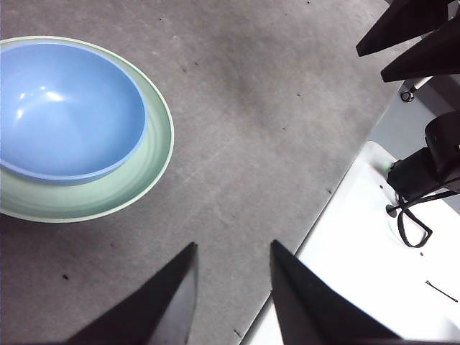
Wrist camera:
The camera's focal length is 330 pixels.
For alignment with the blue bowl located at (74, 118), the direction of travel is left.
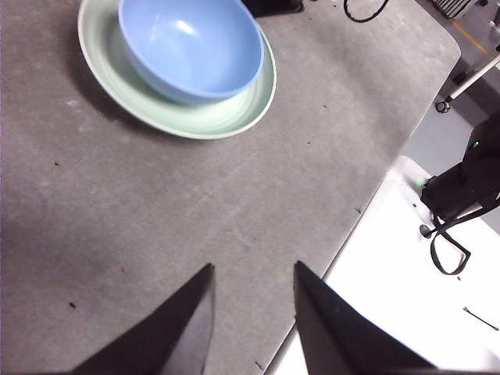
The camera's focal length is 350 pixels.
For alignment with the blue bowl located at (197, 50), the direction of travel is left.
